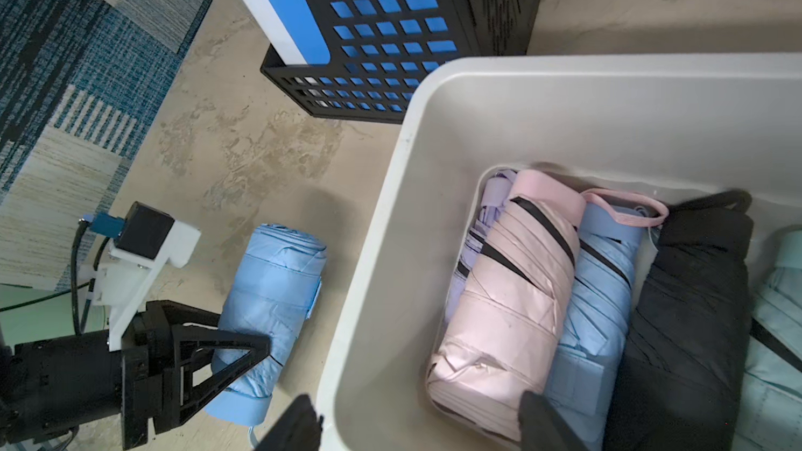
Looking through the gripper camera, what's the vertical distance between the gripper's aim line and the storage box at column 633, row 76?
Up 6.4 cm
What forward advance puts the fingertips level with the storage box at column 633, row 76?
12.6 cm
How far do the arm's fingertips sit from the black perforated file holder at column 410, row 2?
23.1 cm
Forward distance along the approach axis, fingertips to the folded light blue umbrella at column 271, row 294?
18.8 cm
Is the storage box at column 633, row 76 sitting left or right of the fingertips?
Right
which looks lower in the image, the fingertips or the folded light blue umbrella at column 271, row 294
The fingertips
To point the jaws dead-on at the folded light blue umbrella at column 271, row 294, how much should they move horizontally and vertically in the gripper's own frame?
Left 12.9 cm; down 11.3 cm
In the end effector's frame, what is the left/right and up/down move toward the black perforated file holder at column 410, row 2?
Left 0.7 cm; up 9.6 cm
